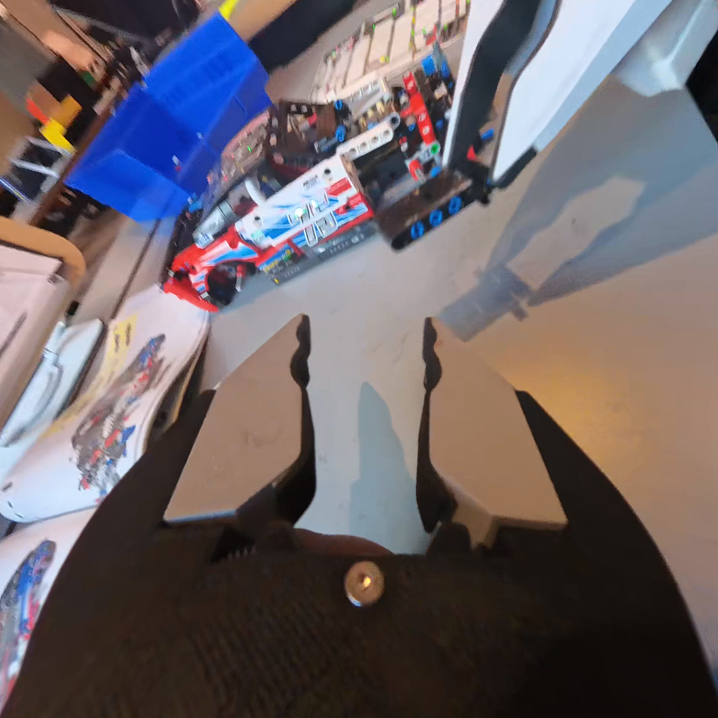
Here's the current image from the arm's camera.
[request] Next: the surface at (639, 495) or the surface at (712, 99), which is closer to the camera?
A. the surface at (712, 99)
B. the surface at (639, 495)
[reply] B
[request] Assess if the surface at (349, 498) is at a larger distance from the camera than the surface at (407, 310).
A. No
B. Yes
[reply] A
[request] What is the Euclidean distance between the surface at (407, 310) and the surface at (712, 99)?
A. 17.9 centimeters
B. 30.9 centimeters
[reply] A
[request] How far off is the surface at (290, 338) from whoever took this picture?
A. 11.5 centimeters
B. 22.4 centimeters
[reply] A
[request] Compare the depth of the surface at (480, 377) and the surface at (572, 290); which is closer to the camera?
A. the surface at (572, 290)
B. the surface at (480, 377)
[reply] B
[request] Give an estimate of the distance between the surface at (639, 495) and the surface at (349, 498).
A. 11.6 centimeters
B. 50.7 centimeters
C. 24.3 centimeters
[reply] A
